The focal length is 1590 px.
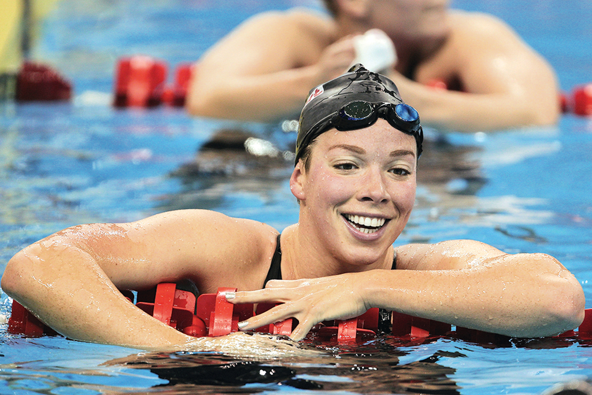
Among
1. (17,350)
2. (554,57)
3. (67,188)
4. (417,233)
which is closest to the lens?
(17,350)

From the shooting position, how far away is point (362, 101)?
6168 mm

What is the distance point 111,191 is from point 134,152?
7.43ft

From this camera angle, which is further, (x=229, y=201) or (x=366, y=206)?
(x=229, y=201)

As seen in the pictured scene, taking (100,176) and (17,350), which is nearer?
(17,350)

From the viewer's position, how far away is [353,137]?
606 cm

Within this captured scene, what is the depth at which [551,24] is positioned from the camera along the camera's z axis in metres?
28.4

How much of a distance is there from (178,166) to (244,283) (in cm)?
679

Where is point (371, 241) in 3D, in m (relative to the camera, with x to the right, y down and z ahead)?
(0.29, 0.17, 6.06)

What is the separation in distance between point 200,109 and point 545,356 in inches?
342

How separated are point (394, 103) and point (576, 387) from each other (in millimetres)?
1968

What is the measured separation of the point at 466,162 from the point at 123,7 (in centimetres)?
1845

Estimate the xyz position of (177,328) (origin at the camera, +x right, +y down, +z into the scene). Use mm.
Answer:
(-467, 517, 6293)

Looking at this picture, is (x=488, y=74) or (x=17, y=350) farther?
(x=488, y=74)

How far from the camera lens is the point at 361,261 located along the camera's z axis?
6.12 m

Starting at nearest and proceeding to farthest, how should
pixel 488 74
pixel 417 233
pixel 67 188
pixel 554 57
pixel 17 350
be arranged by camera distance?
pixel 17 350, pixel 417 233, pixel 67 188, pixel 488 74, pixel 554 57

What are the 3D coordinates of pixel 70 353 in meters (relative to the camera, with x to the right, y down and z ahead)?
(-0.82, 0.56, 5.77)

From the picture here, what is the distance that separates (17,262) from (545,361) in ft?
6.49

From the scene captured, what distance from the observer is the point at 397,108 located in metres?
6.12

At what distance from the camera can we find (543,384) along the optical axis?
539cm

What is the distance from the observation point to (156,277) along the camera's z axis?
626 centimetres

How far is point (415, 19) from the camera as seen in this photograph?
14.5 m

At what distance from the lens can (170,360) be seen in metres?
5.52
